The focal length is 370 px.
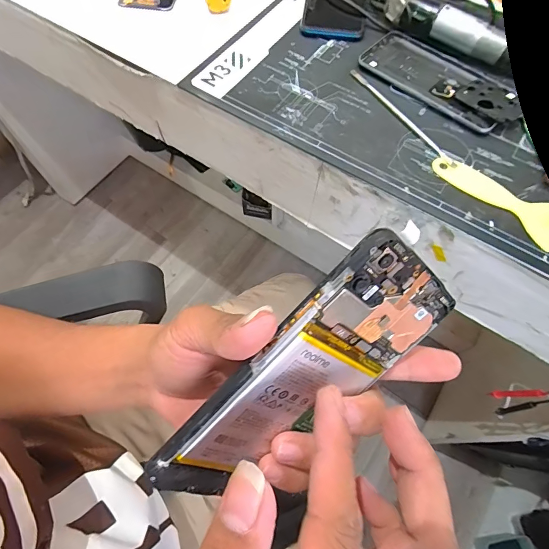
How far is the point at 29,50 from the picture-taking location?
0.54 meters

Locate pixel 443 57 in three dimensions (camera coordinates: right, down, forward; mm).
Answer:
(191, -246, 415)

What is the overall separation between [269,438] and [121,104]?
0.50m

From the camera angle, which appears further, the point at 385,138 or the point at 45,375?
the point at 385,138

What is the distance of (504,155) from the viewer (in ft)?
1.17

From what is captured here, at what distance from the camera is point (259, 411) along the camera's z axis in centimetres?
17.0

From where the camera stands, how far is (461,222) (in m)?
0.33

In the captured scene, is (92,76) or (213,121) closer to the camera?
(213,121)

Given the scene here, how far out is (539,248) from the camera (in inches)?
12.34

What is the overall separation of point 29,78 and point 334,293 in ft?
3.46

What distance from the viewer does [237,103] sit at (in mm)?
388

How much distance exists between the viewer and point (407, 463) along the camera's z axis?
15.2cm

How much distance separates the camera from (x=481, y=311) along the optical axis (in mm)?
391

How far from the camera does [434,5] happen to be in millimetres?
405

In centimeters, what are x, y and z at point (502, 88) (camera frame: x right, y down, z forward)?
(24.2, -19.7, 38.9)

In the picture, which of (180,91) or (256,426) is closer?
(256,426)

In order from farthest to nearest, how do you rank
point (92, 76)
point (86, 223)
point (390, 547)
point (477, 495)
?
point (86, 223) → point (477, 495) → point (92, 76) → point (390, 547)

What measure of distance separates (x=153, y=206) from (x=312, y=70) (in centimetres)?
96.6

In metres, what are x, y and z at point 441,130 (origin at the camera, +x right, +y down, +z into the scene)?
(0.170, -0.147, 0.374)

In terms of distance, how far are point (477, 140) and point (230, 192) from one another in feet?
2.97

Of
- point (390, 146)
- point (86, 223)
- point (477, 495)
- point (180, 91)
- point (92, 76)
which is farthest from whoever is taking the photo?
point (86, 223)

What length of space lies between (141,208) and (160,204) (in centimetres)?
6.6

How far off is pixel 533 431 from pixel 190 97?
0.64 meters
